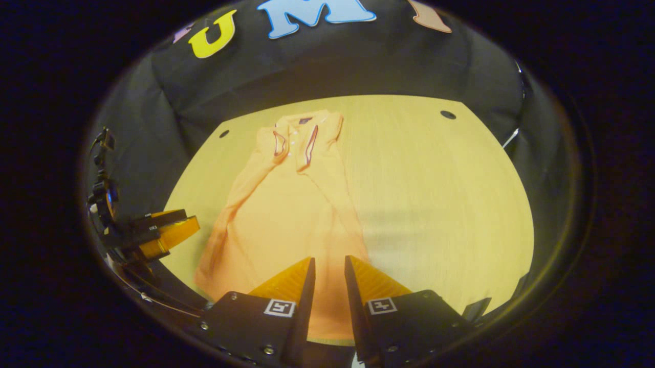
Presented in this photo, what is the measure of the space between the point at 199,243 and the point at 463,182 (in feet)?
1.96

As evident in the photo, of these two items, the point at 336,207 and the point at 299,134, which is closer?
the point at 336,207

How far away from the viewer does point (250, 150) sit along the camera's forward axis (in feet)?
1.44

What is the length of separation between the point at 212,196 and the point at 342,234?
0.36m

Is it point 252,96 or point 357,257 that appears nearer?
point 357,257

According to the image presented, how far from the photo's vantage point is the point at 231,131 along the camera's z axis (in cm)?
58.7

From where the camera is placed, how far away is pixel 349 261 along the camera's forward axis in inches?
5.36

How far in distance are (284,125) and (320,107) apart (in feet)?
0.54

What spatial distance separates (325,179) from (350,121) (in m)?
0.25

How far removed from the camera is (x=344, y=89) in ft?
1.71

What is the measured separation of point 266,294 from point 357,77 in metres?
0.66

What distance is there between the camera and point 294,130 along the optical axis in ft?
1.44

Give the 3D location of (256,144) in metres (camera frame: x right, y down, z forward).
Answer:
(-0.213, -0.147, 0.438)

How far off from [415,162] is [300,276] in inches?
12.04

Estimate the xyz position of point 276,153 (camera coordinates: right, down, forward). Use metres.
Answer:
(-0.119, -0.090, 0.358)

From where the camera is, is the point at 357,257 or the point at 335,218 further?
the point at 335,218

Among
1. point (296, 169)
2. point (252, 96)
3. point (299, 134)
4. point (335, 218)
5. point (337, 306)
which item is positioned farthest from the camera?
point (252, 96)

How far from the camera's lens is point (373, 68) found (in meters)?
0.40

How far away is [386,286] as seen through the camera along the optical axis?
88 mm

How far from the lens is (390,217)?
0.24 m

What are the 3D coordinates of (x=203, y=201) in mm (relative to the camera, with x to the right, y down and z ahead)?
(-344, 41, 357)

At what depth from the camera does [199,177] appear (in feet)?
1.42

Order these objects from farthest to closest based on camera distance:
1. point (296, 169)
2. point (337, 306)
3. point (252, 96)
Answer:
1. point (252, 96)
2. point (296, 169)
3. point (337, 306)
